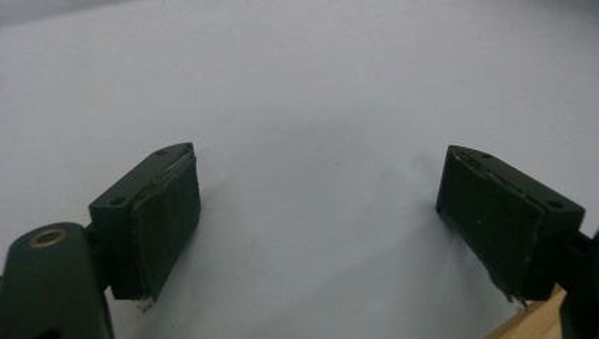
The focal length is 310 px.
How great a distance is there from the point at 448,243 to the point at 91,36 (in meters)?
0.190

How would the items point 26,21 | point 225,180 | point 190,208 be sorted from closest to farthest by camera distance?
point 190,208
point 225,180
point 26,21

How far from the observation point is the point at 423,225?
101 mm

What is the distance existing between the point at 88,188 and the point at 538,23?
0.235 m

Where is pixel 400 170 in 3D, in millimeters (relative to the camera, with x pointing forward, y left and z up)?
(113, -37, 0)

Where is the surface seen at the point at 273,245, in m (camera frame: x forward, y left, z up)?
(0.097, 0.008, -0.024)

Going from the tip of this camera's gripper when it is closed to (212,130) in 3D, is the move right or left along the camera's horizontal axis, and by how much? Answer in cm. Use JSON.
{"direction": "left", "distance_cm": 3.9}

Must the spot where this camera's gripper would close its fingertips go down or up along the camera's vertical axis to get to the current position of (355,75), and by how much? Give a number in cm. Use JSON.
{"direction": "up", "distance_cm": 3.9}

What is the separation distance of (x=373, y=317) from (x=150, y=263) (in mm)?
60

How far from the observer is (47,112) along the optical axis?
12.7cm

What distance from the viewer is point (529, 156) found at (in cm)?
11.8

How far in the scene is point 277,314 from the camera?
0.281ft

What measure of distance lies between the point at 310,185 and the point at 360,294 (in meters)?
0.039

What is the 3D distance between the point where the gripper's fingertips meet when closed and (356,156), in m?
0.019

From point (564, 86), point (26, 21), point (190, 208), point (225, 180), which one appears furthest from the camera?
point (26, 21)

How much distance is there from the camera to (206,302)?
3.42 inches

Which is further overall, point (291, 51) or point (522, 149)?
point (291, 51)

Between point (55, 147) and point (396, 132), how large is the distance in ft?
0.436

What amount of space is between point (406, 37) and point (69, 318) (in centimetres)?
17.3

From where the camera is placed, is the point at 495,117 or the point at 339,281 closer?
the point at 339,281

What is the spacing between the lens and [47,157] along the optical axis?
0.374 feet

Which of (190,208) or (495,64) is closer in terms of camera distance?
(190,208)

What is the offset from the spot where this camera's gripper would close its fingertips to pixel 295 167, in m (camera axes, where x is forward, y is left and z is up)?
(0.006, 0.006, -0.004)

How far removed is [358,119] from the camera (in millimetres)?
127

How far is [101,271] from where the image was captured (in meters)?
0.061

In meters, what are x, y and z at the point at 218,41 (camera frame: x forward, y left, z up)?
(0.156, 0.041, 0.065)

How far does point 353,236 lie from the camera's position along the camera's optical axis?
0.099m
